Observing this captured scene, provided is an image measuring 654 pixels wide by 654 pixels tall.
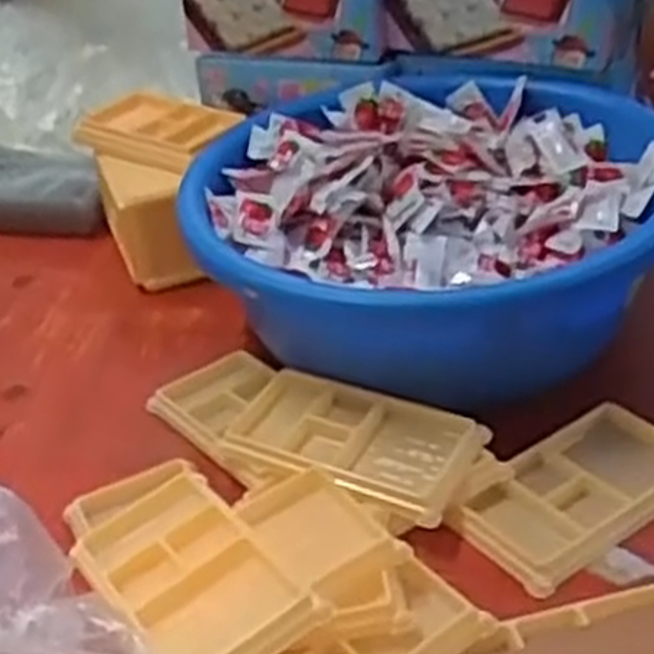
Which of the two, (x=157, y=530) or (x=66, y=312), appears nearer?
(x=157, y=530)

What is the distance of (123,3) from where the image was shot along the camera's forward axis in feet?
3.856

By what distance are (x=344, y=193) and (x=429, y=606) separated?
29.9 centimetres

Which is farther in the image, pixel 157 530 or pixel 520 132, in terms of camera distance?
pixel 520 132

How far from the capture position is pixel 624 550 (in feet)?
1.909

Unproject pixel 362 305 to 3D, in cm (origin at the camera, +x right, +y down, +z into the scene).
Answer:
(1.9, -1.2, 59.5)

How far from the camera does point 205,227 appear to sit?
68.7 centimetres

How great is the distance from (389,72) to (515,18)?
10.8cm

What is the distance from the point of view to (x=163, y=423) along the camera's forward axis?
0.703 metres

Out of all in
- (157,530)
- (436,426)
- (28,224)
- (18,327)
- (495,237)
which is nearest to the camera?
(157,530)

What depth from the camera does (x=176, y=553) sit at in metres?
0.549

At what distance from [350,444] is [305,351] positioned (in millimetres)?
68

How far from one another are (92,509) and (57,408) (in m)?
0.130

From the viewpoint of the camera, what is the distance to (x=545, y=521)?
0.601 metres

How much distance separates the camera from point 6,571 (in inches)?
21.17

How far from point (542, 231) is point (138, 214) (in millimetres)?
287

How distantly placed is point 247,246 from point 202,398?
0.102 meters

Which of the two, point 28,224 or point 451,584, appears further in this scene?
point 28,224

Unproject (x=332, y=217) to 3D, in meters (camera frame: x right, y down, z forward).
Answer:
(0.004, -0.074, 0.739)

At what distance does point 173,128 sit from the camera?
847 mm

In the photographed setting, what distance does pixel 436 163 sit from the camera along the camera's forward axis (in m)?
0.771

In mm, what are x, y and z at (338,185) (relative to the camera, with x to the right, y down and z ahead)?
(8, -96, 746)

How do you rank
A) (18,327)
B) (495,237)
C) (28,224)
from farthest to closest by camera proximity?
(28,224), (18,327), (495,237)
